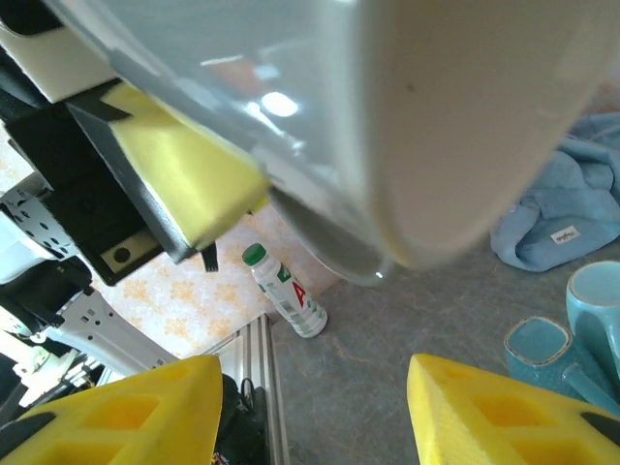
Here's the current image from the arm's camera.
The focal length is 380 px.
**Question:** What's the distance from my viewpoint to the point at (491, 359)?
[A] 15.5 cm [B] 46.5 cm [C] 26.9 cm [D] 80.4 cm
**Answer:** B

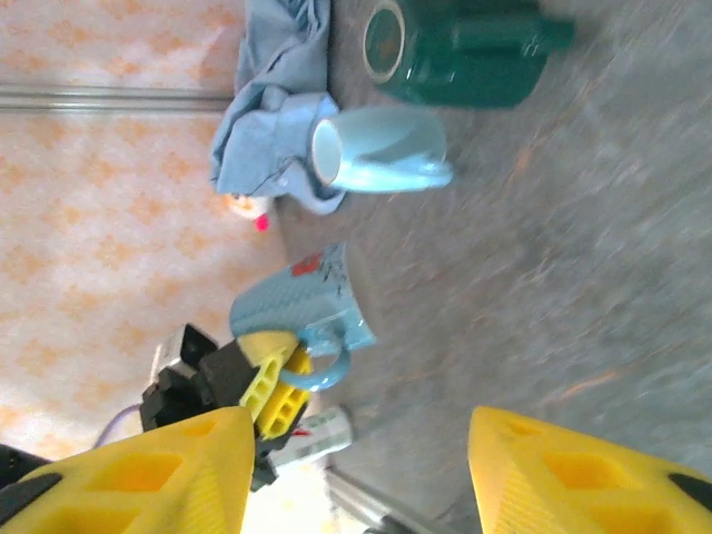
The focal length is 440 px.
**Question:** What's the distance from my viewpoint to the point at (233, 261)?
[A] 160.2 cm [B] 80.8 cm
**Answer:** B

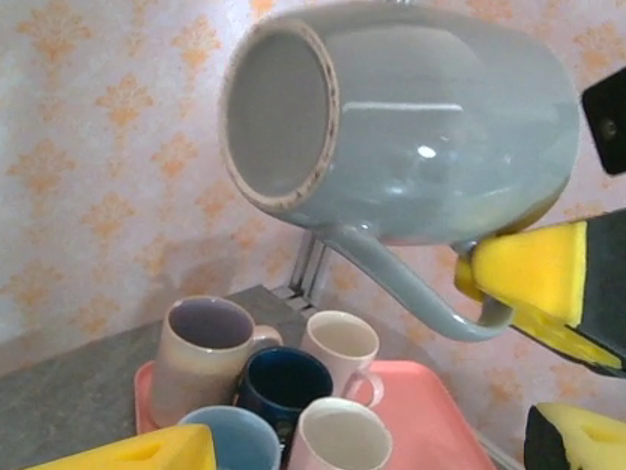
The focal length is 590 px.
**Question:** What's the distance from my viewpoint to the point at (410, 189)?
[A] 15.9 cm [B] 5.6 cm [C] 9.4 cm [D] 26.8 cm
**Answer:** A

